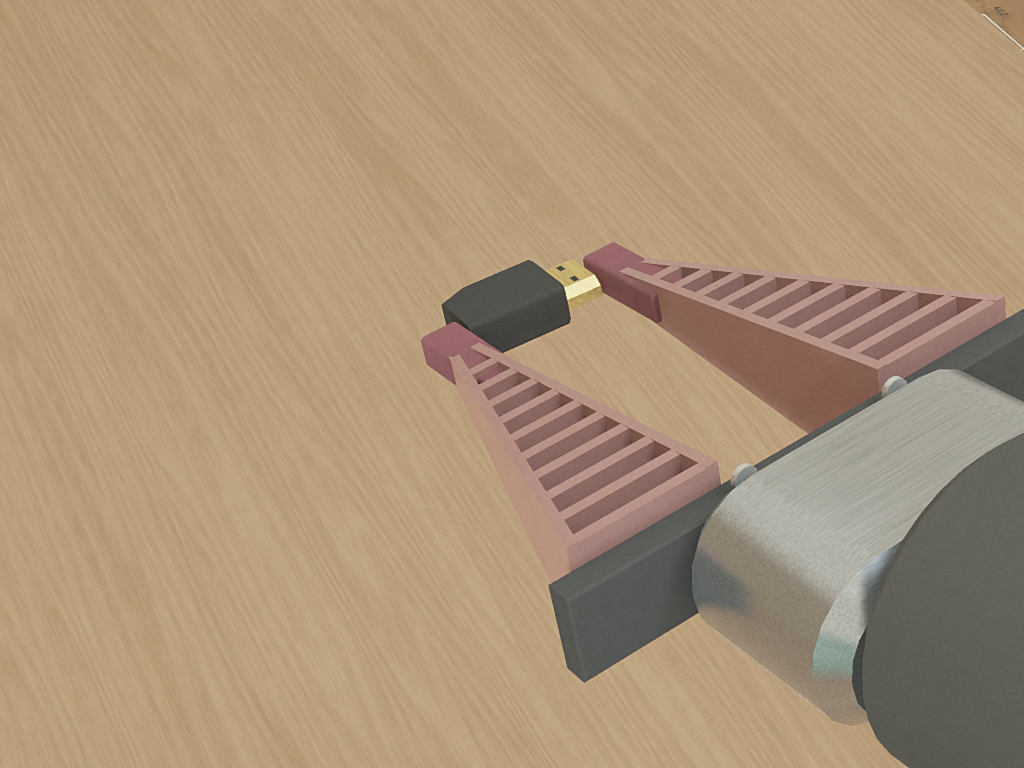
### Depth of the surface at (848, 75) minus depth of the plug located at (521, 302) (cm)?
54.4 centimetres behind.

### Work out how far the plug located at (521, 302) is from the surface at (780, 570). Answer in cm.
Just about 11.6 centimetres.

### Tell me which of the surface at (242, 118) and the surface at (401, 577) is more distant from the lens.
The surface at (242, 118).

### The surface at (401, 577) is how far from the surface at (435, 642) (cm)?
approx 3.6 centimetres

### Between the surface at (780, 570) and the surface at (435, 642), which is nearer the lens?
The surface at (780, 570) is nearer.

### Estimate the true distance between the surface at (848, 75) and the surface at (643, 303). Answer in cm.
Just about 58.3 centimetres.

